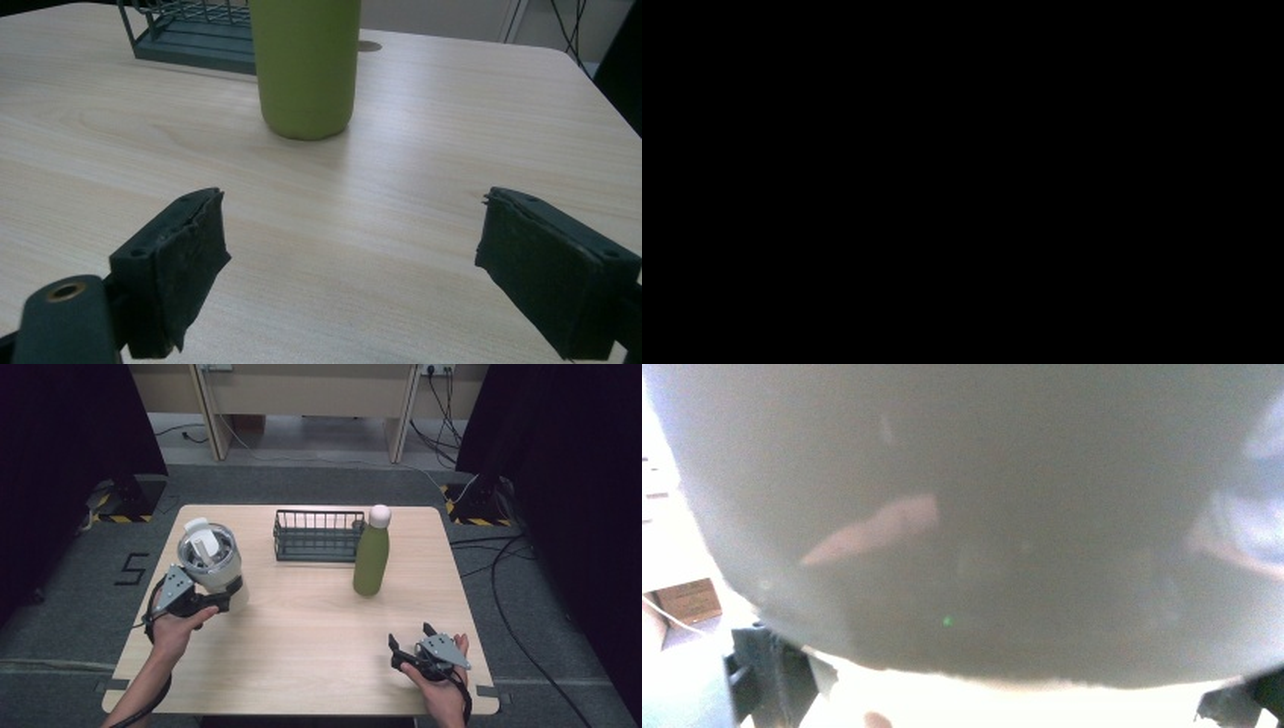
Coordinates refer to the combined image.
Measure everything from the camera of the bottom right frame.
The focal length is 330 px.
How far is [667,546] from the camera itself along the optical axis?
4.021 feet

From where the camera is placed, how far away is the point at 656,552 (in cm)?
121.2

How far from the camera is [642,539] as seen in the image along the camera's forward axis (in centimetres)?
117.8

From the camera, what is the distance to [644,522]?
3.832 ft

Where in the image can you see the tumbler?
[968,516]

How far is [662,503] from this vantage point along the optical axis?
1.19 m

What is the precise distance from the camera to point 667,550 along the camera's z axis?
122.9 cm

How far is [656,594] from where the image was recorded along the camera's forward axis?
140.6 centimetres
